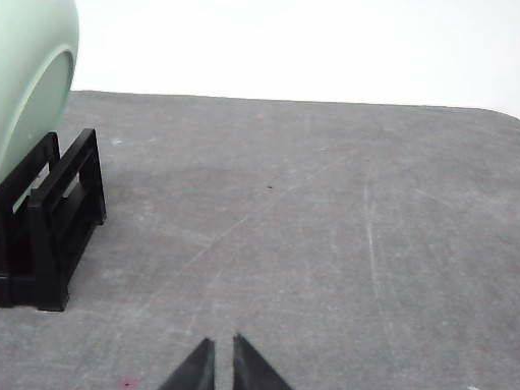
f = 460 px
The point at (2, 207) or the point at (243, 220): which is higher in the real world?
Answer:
the point at (2, 207)
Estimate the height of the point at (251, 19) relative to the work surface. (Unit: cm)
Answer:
approximately 10.7 cm
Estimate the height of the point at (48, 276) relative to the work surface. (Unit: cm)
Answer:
approximately 2.6 cm
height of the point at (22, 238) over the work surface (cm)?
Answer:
approximately 4.0 cm
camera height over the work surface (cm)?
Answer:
approximately 20.6 cm
